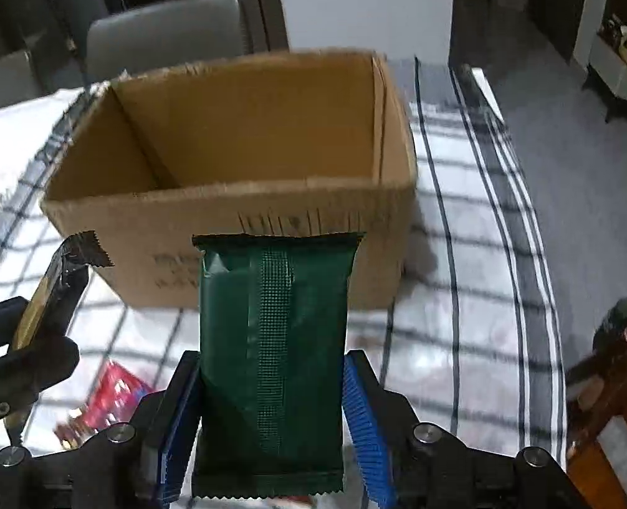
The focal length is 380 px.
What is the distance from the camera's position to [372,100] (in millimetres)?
298

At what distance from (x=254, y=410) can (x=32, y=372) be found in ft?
0.242

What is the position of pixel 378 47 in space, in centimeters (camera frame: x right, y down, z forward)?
(25.2, -74.7, 123.9)

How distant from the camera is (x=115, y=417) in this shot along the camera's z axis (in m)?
0.241

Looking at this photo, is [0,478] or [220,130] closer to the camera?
[0,478]

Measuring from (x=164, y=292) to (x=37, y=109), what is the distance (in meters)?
0.655

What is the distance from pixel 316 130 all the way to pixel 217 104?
9.0 centimetres

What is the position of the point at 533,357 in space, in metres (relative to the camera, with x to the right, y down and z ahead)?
(0.183, 0.083, 0.271)

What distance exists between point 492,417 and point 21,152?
771 millimetres

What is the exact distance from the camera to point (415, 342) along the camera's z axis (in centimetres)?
29.1

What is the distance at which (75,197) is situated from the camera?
0.777ft

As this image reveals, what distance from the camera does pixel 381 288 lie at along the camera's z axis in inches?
10.67

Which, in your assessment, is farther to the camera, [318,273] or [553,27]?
[553,27]

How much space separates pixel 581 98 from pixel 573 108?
0.181 m

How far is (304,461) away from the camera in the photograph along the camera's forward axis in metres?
0.107

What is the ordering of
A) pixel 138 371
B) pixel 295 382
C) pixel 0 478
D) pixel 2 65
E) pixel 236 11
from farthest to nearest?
pixel 2 65, pixel 236 11, pixel 138 371, pixel 295 382, pixel 0 478

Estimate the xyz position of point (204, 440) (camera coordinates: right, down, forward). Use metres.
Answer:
(-0.032, 0.056, 0.103)

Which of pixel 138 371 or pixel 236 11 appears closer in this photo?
pixel 138 371

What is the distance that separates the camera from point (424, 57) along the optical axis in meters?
1.238

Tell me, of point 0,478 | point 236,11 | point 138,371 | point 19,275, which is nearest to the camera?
point 0,478

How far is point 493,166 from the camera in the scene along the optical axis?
396 millimetres

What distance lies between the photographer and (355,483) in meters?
0.233

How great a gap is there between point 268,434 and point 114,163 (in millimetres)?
279
